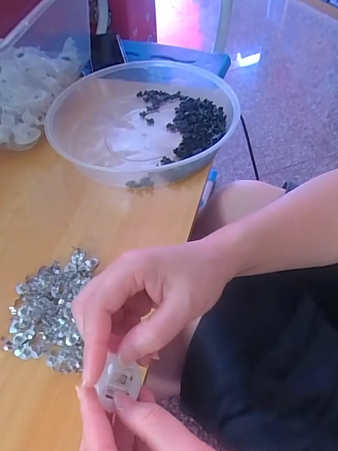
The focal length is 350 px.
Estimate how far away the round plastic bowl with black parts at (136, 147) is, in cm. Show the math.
Opposite edges: (45, 120), (239, 120)
Physical span ≈ 25.2 cm
Span in the image = 239 − 45 = 194 px
Distance = focal length × physical span / span in the image = 350 × 25.2 / 194 = 45.5 cm
